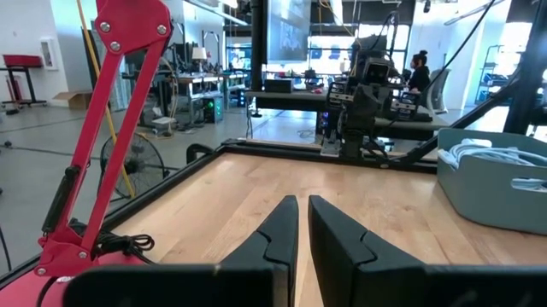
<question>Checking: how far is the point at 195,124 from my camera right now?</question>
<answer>About 5.22 meters</answer>
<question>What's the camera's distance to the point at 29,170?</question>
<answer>About 2.99 meters</answer>
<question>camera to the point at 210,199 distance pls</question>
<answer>About 0.54 meters</answer>
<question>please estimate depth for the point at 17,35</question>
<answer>About 5.19 meters</answer>
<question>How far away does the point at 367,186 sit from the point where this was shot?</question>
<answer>About 0.62 meters</answer>
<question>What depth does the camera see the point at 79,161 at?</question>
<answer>About 0.23 meters</answer>
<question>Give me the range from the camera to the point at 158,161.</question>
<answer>About 2.21 meters</answer>
